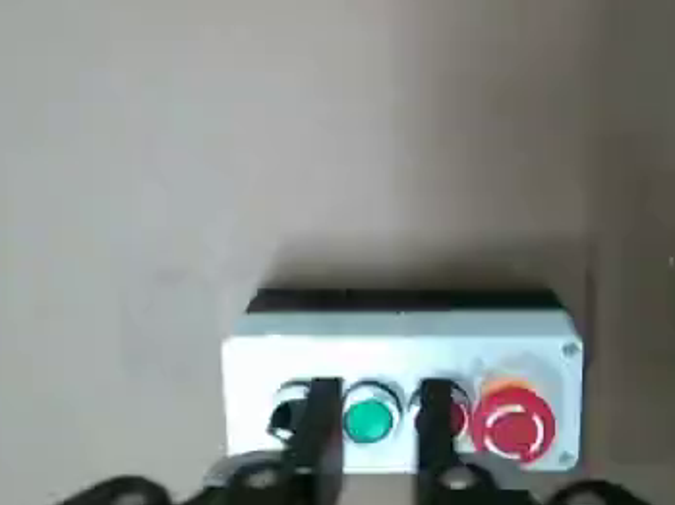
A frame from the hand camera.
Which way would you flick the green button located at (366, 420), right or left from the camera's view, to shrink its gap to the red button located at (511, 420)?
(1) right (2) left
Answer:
(1)
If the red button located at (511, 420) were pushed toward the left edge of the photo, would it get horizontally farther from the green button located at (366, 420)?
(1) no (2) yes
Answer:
(1)
